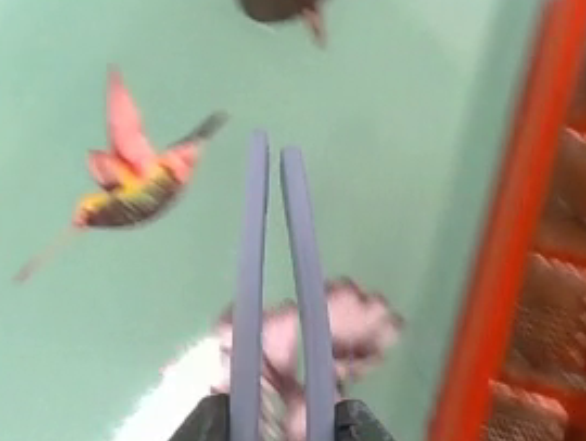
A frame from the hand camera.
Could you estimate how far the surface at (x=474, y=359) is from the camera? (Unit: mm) approximately 220 mm
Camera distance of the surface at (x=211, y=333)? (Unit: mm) approximately 267 mm
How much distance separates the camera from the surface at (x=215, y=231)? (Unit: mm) approximately 273 mm
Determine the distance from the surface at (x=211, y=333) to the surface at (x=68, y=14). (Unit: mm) approximately 114 mm
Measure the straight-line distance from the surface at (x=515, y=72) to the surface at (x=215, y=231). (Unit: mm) approximately 106 mm
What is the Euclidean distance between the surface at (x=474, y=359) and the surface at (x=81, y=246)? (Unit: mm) approximately 128 mm
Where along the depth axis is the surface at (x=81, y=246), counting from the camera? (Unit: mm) approximately 271 mm
